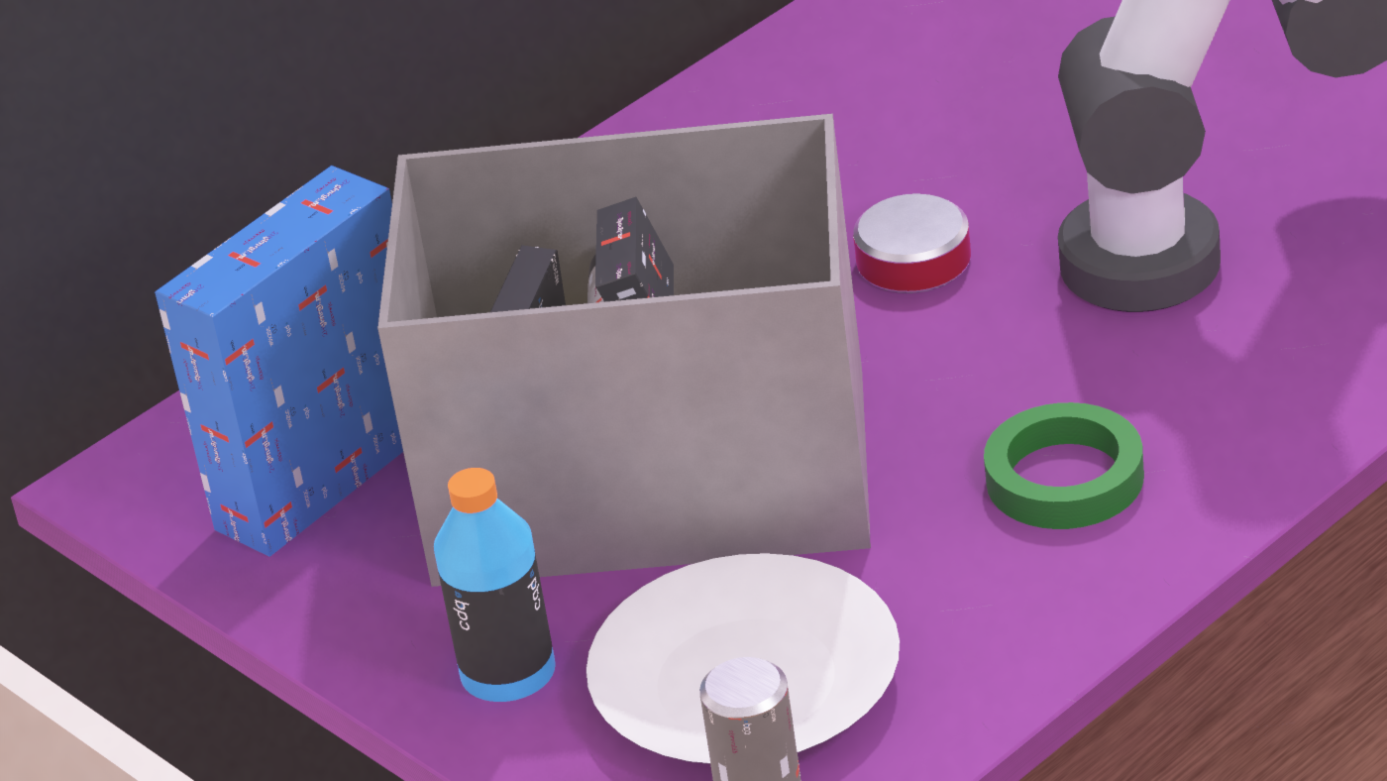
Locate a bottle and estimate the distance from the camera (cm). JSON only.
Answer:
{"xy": [492, 593], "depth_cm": 248.1}

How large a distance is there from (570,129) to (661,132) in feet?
1.72

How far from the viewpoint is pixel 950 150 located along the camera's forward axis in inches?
117.45

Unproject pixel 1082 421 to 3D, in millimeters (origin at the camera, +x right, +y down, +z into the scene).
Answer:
(267, 21, 2665)

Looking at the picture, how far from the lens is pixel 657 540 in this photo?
2.61m

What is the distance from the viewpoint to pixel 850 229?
2.92m

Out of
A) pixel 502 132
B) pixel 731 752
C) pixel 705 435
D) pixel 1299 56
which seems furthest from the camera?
pixel 502 132

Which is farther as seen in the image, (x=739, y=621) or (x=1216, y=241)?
(x=1216, y=241)

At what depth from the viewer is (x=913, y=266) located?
2822 millimetres

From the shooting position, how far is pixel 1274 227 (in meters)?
2.85

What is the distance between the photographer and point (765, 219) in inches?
105.90

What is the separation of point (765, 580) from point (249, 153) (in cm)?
59.9

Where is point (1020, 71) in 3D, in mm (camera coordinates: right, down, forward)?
(258, -251, 3058)

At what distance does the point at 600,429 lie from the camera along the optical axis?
8.387ft

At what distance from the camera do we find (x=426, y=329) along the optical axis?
250.7 centimetres

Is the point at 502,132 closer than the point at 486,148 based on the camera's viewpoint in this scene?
No

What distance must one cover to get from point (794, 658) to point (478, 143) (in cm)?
71.8

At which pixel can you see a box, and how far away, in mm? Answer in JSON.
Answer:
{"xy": [287, 360], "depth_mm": 2632}

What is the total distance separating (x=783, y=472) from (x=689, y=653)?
137 mm
